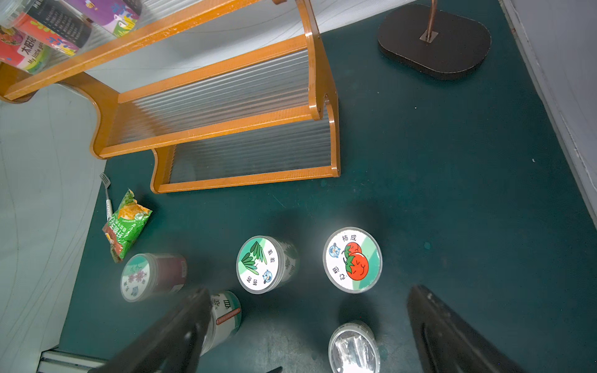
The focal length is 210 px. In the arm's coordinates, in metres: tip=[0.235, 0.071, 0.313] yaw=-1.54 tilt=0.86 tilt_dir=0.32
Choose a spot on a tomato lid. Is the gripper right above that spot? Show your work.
Tomato lid: pixel (353, 260)
Going straight down, the gripper lands at: (357, 275)
Error right in the picture ~ -0.004 m
Error up in the picture ~ 0.020 m
Picture right, in the arm's axes = (cos(yaw), sin(yaw)) = (cos(-1.54), sin(-1.54)) = (0.031, -1.000)
Picture up, in the arm's axes = (-sin(yaw), cos(yaw)) = (1.000, 0.031)
Move = error right * picture right + error up * picture up = -0.004 * (0.031, -1.000) + 0.020 * (1.000, 0.031) = (0.020, 0.005) m
Goal = tip + move = (0.235, 0.071) + (0.020, 0.005) = (0.255, 0.076) m
Length of the move = sqrt(0.020**2 + 0.005**2) = 0.021 m
Lined up (within 0.02 m)? 0.021 >= 0.02, so no
